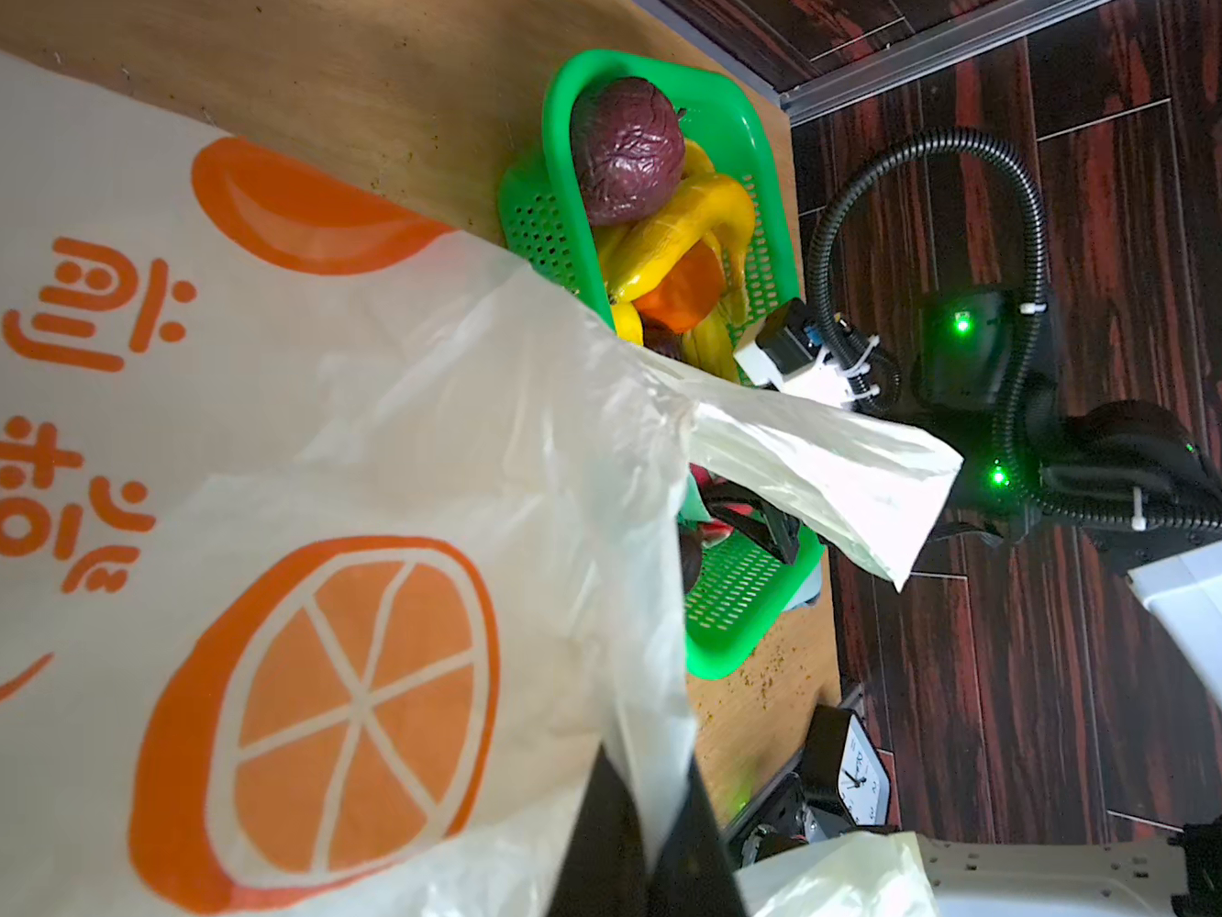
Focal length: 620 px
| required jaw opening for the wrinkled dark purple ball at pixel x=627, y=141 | 2.6 in |
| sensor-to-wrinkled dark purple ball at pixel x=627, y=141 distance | 13.3 in |
